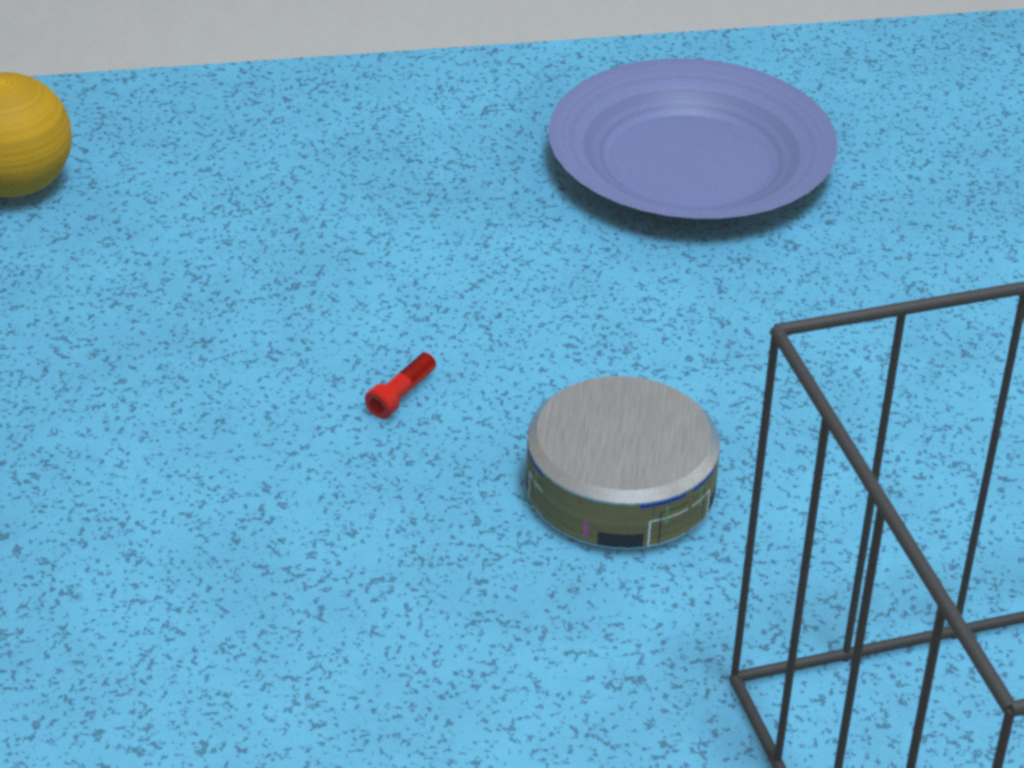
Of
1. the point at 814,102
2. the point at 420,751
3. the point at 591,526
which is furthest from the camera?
the point at 814,102

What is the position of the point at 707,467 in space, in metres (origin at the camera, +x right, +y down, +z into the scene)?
(0.085, 0.036, 1.001)

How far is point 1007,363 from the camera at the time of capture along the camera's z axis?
0.875m

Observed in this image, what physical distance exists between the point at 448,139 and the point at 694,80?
5.60 inches

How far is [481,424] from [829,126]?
0.959 ft

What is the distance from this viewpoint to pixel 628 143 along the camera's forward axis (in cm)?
124.6

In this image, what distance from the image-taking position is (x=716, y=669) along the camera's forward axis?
953mm

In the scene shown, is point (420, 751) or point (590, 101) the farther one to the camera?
point (590, 101)

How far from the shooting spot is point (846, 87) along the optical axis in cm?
130.2

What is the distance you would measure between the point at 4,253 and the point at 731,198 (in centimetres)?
37.5

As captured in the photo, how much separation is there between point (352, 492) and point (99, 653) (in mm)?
141

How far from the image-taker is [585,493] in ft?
3.238

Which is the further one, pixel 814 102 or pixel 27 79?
pixel 814 102

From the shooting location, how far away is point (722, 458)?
1.055 metres

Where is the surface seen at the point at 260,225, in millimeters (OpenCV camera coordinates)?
(-129, -82, 1187)

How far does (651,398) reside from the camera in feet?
3.386

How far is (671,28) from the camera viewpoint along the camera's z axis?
3009 millimetres
